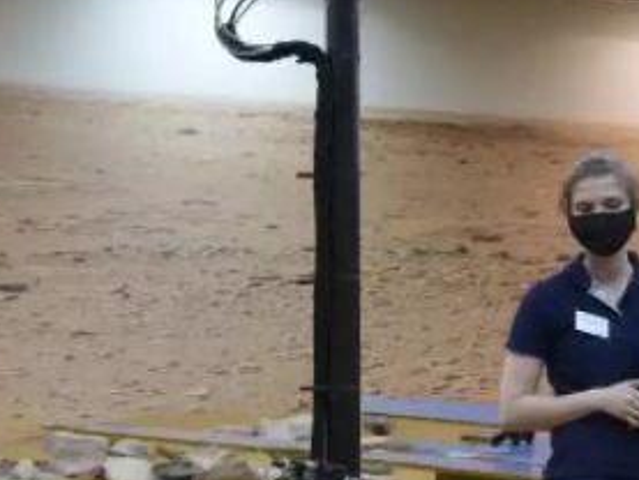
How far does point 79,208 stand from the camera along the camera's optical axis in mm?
10599

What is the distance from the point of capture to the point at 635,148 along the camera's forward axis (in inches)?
450

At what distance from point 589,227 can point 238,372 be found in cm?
654

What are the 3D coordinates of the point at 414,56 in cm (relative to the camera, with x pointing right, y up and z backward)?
(48, 93, -1112)

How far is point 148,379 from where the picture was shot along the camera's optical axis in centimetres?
1064

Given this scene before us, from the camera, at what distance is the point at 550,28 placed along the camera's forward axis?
11.3 metres

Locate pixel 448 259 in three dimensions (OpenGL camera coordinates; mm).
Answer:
(662, -100, -11185)

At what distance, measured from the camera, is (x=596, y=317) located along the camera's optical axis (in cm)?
435

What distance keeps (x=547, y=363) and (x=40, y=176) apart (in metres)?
6.45

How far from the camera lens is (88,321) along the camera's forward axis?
10561mm

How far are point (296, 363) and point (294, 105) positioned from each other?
128cm

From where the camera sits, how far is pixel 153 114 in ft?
35.0

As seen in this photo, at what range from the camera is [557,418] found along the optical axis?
4.26m

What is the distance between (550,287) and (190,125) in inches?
255

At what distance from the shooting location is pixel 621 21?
11485mm

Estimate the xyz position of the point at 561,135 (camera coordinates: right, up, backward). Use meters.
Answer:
(1.26, 0.55, -11.32)

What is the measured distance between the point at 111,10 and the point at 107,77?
0.32m
